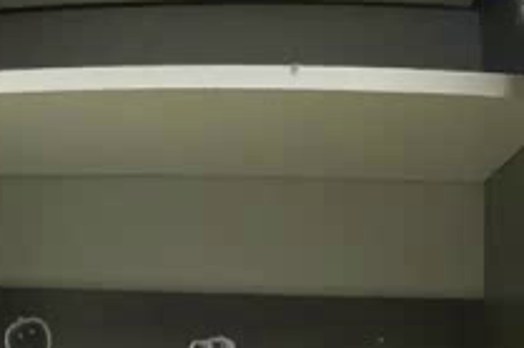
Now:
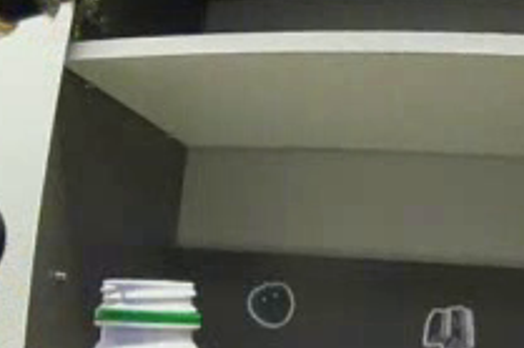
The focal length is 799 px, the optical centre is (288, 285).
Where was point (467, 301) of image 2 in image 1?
[229, 332]
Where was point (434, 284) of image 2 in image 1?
[195, 314]
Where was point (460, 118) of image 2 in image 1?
[203, 145]
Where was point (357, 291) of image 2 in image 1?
[115, 325]
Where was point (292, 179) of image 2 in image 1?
[42, 208]
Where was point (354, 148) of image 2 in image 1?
[105, 174]
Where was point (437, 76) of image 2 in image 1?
[165, 107]
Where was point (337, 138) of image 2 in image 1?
[84, 166]
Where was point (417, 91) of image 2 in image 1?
[149, 121]
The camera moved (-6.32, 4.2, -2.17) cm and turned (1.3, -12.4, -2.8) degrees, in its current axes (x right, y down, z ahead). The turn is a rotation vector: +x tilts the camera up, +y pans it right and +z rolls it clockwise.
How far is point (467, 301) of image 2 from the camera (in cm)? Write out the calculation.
In image 1: (229, 332)
Lens distortion: too large to triangulate
Depth by eye: about 66.5 cm
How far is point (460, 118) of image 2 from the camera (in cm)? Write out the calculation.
In image 1: (203, 145)
Lens distortion: too large to triangulate
Depth by eye: about 58.2 cm
